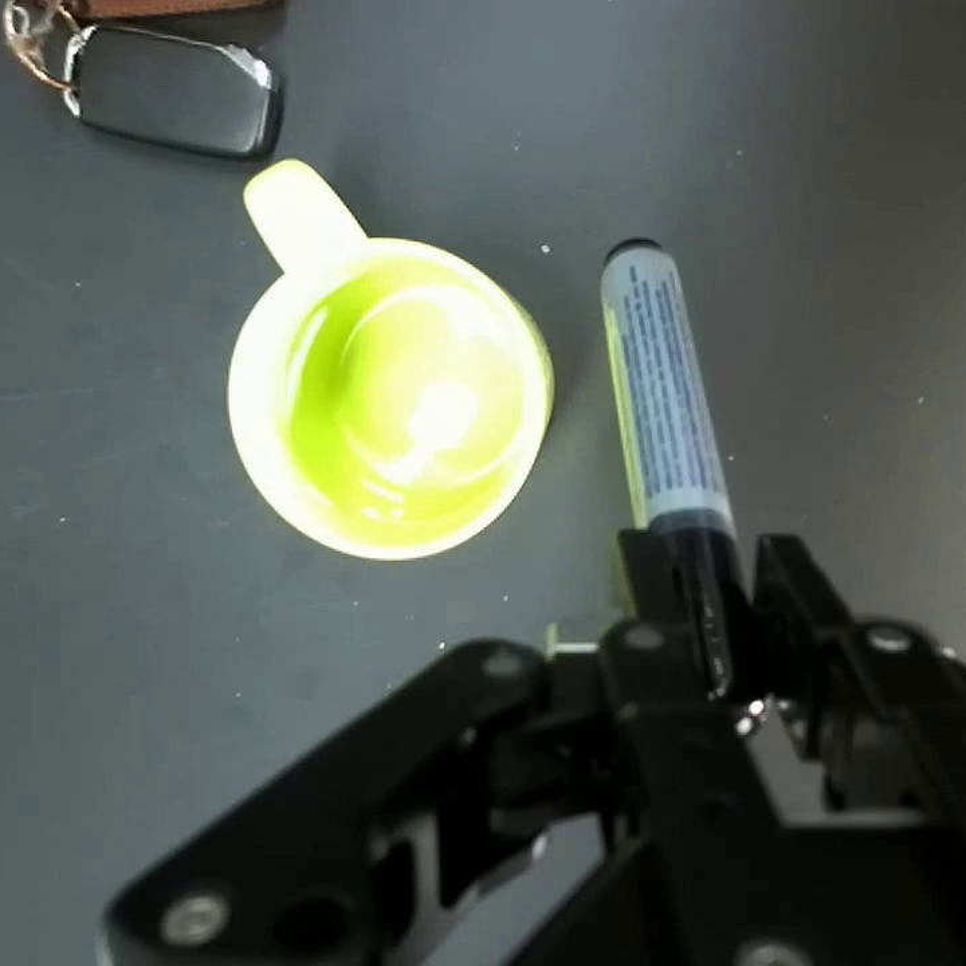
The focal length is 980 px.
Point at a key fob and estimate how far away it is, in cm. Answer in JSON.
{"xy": [177, 91], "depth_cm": 33.9}
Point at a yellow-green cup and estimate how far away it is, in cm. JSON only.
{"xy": [392, 360], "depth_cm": 35.5}
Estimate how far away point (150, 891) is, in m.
0.084
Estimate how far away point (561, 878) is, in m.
0.391
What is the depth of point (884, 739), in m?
0.109
